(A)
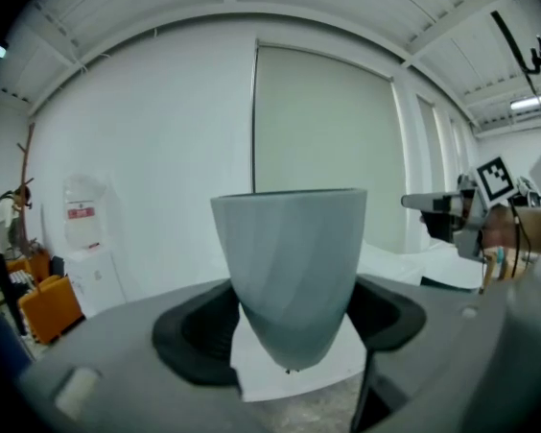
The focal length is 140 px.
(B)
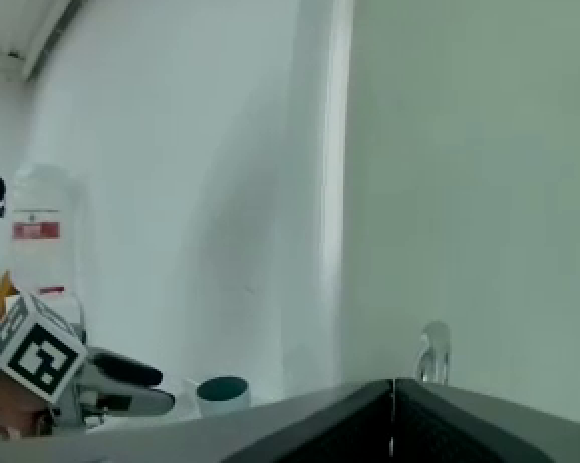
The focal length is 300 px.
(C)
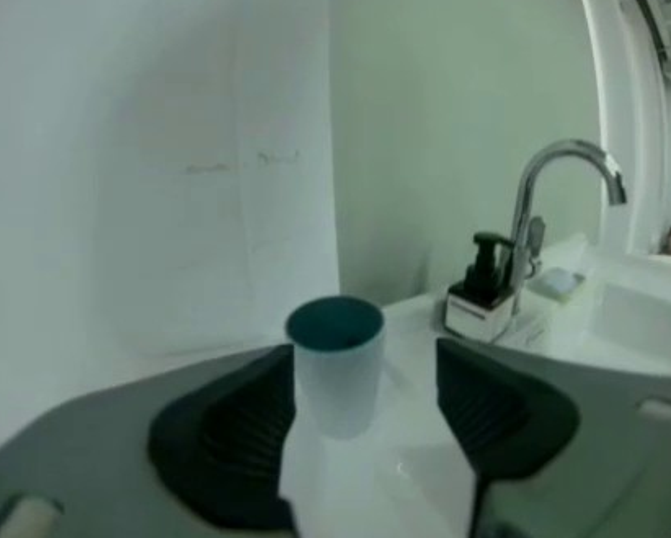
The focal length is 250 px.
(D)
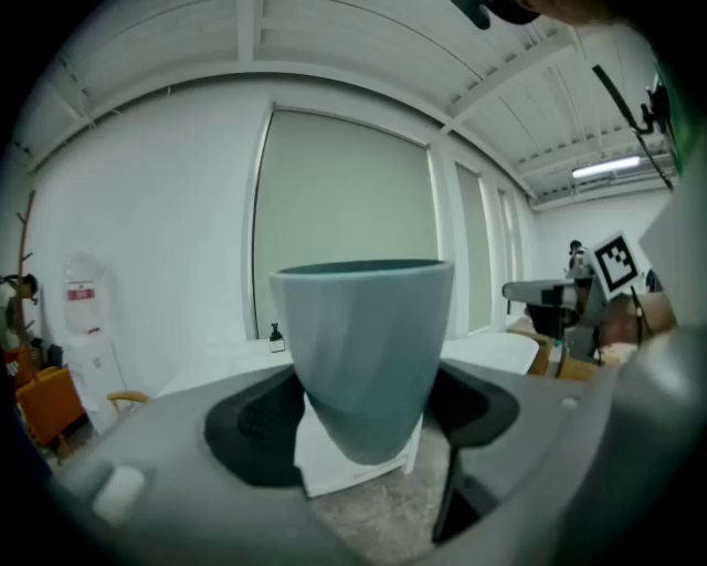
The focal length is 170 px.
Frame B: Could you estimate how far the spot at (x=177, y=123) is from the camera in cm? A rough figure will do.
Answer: About 78 centimetres.
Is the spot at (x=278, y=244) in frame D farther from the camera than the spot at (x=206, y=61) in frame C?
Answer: Yes.
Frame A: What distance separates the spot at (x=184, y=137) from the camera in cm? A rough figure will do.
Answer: About 82 centimetres.
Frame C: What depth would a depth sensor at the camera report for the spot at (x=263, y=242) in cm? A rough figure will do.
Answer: About 32 centimetres.
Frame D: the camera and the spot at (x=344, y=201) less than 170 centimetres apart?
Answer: Yes.
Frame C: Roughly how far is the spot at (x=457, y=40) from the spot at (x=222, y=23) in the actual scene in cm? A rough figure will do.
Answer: About 52 centimetres.
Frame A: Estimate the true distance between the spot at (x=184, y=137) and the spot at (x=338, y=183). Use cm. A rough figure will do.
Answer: About 119 centimetres.
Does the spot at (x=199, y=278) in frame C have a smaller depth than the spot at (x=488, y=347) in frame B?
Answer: Yes.
